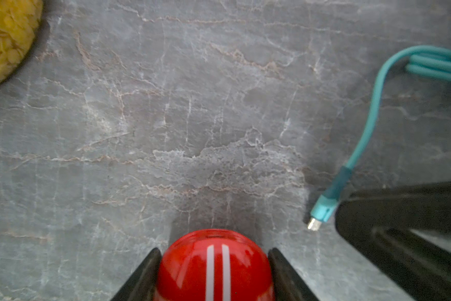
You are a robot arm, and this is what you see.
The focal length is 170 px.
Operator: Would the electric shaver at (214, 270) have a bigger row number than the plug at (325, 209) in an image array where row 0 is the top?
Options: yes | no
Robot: yes
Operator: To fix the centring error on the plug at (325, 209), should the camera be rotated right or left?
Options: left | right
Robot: right
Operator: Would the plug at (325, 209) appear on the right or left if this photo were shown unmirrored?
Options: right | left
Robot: right
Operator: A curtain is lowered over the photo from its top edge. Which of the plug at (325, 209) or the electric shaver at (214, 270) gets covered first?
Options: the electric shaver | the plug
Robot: the plug
